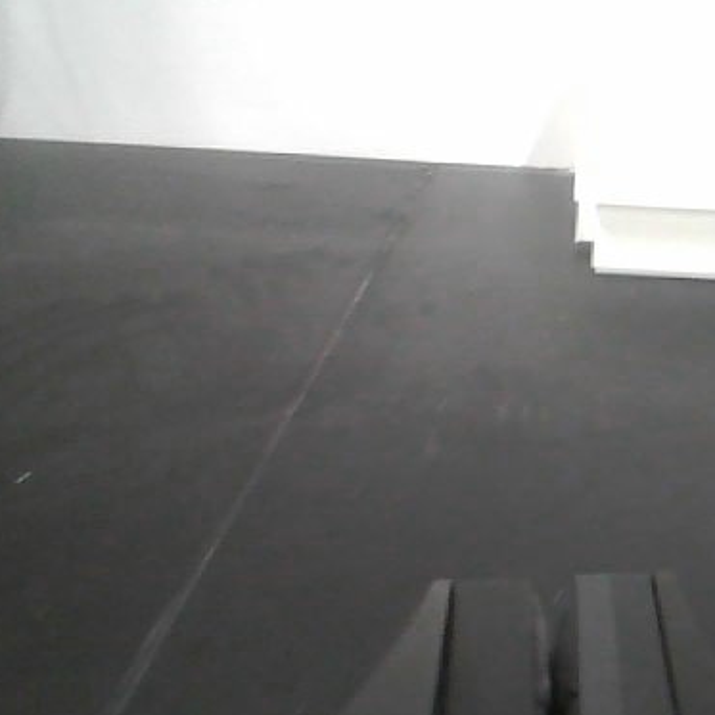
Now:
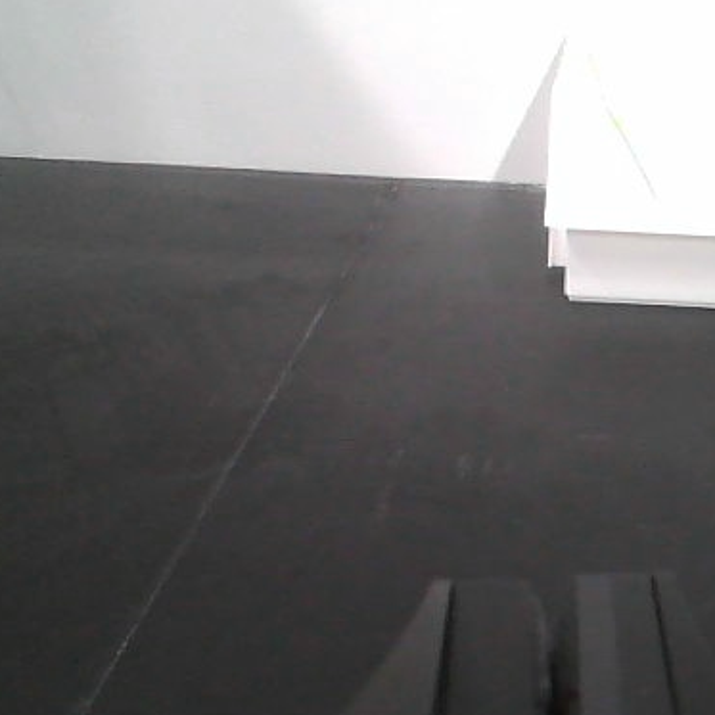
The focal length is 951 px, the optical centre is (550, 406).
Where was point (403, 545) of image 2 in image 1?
[451, 477]
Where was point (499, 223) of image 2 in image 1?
[530, 203]
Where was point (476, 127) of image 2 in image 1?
[508, 114]
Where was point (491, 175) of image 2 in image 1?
[523, 160]
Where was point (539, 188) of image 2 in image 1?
[568, 172]
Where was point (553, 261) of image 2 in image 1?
[580, 237]
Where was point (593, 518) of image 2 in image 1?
[621, 457]
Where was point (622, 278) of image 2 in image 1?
[646, 251]
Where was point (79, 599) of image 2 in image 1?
[168, 516]
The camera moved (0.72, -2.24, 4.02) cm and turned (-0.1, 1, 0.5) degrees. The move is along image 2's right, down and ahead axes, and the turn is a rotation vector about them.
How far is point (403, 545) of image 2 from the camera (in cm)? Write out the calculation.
Match in image 1: (451, 477)
Lens distortion: small
Corrected for the turn = (451, 477) rotated by (0.1, -1, -0.5) degrees = (435, 476)
Disparity in y = 476 - 545 = -69 px
Pixels from centre = 476 - 406 = 70 px
Depth = (focal length * move down - pixels from centre * move ahead) / disparity = (951 * (-2.24) - 70 * 4.02) / (-69) = (-2130.24 - 281.4) / (-69) = -2411.64 / (-69) = 35.0 cm
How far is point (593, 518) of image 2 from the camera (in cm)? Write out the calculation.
Match in image 1: (621, 457)
Lens distortion: small
Corrected for the turn = (621, 457) rotated by (0.1, -1, -0.5) degrees = (605, 455)
Disparity in y = 455 - 518 = -63 px
Pixels from centre = 455 - 406 = 49 px
Depth = (focal length * move down - pixels from centre * move ahead) / disparity = (951 * (-2.24) - 49 * 4.02) / (-63) = (-2130.24 - 196.98) / (-63) = -2327.22 / (-63) = 36.9 cm
